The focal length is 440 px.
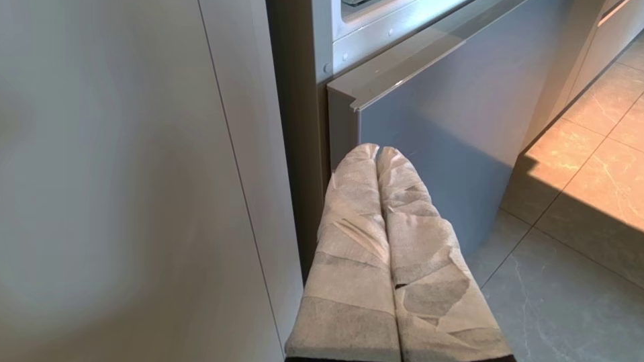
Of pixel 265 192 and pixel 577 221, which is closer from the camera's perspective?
pixel 265 192

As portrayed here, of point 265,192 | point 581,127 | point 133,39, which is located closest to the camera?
point 133,39

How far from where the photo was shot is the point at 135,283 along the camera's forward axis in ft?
1.427

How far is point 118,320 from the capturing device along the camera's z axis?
442 mm

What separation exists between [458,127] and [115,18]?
48.8 centimetres

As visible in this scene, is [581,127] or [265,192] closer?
[265,192]

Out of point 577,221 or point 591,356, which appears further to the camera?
point 577,221

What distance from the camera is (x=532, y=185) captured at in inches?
54.74

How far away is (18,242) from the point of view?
32.9 centimetres

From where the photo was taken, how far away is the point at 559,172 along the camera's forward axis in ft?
4.684

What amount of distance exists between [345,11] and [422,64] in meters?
0.107

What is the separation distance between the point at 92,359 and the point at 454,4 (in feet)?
1.982

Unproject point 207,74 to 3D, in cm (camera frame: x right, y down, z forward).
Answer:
(-9.7, -9.0, 37.6)

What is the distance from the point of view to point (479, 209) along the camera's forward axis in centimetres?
99.6

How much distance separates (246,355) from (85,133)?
471mm

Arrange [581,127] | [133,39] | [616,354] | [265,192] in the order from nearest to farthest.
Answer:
[133,39], [265,192], [616,354], [581,127]

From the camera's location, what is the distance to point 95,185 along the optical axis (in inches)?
13.86

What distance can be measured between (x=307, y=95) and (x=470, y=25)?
0.825 ft

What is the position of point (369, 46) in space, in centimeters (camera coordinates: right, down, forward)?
(5.3, -15.4, 49.8)

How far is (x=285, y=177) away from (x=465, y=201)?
47.2cm

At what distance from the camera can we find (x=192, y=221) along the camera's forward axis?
45.3 cm

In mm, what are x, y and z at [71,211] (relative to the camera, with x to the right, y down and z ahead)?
(-195, 24, 347)

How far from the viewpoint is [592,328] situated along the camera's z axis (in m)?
1.054
